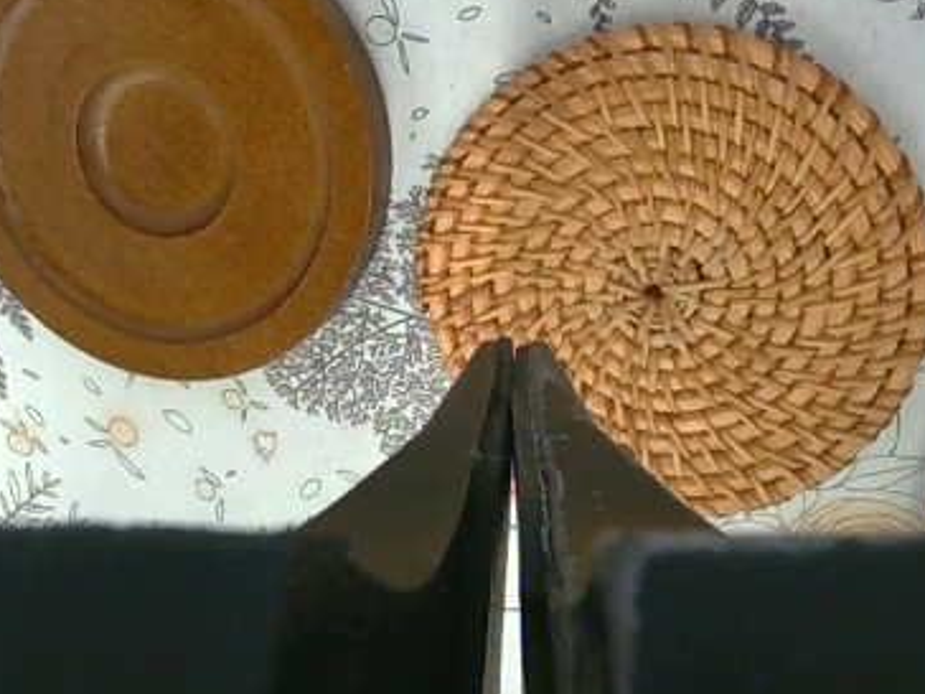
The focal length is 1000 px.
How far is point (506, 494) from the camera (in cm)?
9.6
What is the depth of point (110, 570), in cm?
3.4
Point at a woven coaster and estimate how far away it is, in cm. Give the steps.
Location: (679, 252)
Edges: (467, 125), (915, 375)
Size in the image = √((915 - 467)² + (375 - 125)²) = 513 px
Real size ≈ 10.4 cm
Depth = focal length × real size / size in the image = 1000 × 10.4 / 513 = 20.3 cm
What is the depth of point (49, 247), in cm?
23.6
